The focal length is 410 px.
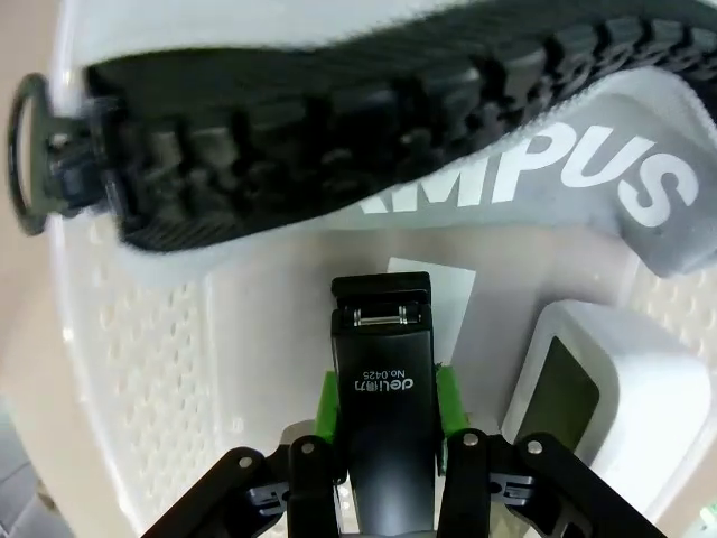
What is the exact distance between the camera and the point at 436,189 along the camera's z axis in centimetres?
12.2

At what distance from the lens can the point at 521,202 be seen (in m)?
0.128

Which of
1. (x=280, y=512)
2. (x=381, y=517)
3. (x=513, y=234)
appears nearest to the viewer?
(x=280, y=512)

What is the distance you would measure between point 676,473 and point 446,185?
0.470 ft

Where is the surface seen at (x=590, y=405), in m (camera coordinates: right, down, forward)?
(0.075, 0.042, 0.112)

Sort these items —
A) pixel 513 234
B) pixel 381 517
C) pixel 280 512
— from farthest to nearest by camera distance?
1. pixel 513 234
2. pixel 381 517
3. pixel 280 512

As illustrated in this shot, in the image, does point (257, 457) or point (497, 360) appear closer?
point (257, 457)

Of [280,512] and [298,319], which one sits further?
[298,319]

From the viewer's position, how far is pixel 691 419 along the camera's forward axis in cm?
10.1

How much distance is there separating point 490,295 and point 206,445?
0.156m

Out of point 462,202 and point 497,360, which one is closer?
point 462,202

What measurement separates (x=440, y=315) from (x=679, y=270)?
9.8 centimetres

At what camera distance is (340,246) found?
0.157 m

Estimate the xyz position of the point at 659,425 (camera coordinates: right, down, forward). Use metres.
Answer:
(0.098, 0.049, 0.100)

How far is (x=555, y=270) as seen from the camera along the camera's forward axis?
158 millimetres

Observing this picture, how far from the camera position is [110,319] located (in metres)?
0.101

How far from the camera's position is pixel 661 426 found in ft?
0.330

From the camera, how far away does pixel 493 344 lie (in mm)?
170

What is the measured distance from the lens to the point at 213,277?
0.164m

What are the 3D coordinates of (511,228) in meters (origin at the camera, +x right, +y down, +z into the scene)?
(0.060, -0.019, 0.152)

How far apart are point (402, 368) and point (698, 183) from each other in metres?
0.103

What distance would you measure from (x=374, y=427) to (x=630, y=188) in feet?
0.373

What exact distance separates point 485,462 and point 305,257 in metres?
0.102
